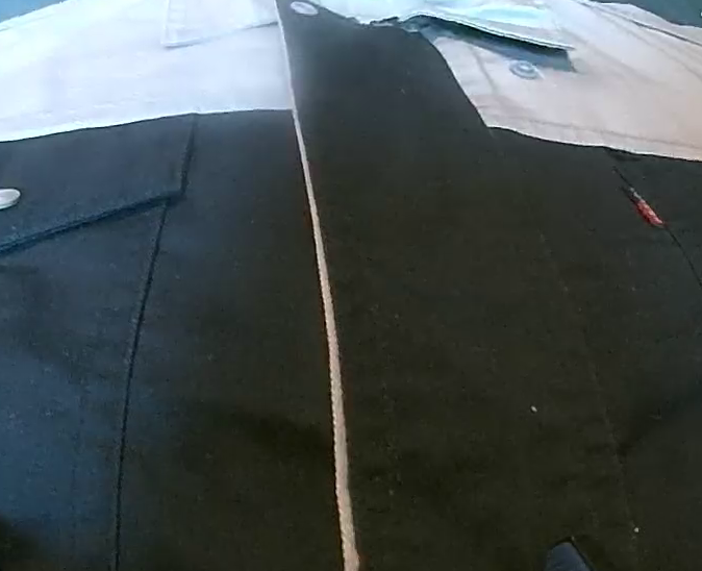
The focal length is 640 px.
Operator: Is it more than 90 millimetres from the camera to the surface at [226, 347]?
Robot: Yes
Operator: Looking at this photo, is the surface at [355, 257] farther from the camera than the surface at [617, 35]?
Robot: No
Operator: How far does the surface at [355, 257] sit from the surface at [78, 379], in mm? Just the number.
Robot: 62
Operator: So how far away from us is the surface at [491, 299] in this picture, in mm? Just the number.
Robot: 131
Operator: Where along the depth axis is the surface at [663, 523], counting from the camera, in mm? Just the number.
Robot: 96
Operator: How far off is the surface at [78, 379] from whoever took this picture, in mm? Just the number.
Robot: 105
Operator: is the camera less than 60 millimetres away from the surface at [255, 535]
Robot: No
